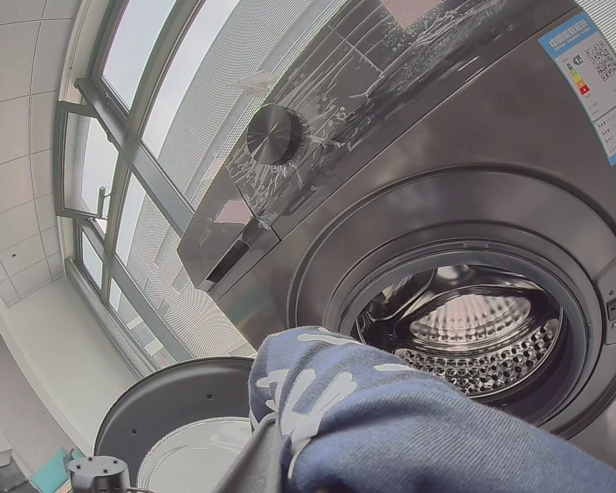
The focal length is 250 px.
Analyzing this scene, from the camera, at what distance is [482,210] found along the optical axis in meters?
0.192

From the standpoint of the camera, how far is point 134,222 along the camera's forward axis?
6.074ft

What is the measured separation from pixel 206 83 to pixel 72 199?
7.541ft

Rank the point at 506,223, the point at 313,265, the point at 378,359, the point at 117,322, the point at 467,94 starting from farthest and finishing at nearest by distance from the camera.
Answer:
the point at 117,322 → the point at 313,265 → the point at 506,223 → the point at 467,94 → the point at 378,359

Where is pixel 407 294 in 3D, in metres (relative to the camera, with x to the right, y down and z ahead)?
(0.240, 0.110, 0.563)

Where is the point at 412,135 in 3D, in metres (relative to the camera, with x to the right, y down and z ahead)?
(0.085, -0.092, 0.190)

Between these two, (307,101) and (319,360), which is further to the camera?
(307,101)

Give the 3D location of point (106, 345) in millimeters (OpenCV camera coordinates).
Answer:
(-2929, 1347, 2721)

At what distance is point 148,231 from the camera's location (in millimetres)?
1790

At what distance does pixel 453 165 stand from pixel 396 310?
18.87 inches

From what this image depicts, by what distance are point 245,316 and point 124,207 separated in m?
2.164

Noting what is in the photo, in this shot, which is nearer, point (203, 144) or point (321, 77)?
point (321, 77)

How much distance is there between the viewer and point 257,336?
395mm

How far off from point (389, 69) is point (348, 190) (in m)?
0.110

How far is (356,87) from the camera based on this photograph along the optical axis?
18.8cm

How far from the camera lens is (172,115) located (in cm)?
129.9

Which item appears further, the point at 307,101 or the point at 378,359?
the point at 307,101

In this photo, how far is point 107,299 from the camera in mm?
2871

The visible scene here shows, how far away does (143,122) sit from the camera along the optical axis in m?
1.396

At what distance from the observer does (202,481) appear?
226mm

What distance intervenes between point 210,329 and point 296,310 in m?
1.841

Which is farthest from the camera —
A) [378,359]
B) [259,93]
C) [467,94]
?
[259,93]

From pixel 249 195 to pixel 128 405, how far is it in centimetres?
32.9
